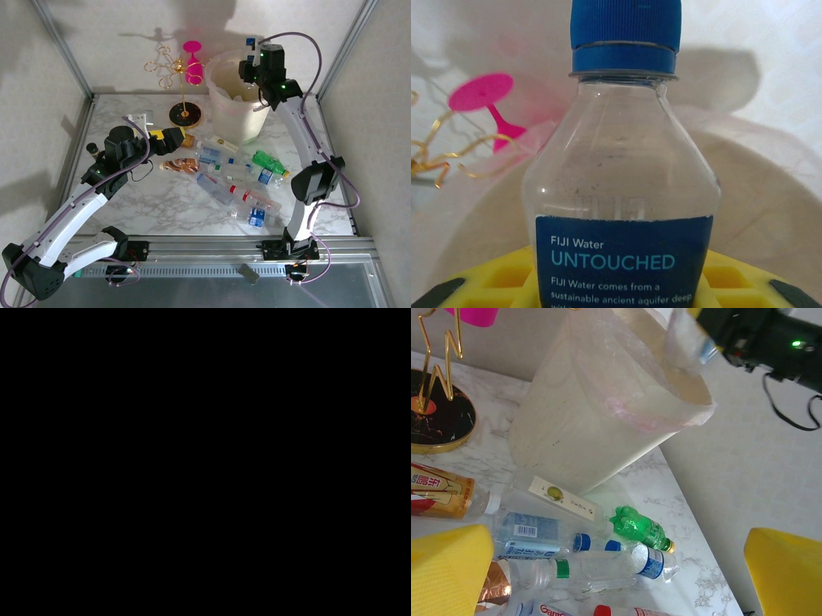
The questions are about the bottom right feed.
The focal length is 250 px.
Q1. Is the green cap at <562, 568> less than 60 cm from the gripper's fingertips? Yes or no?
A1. Yes

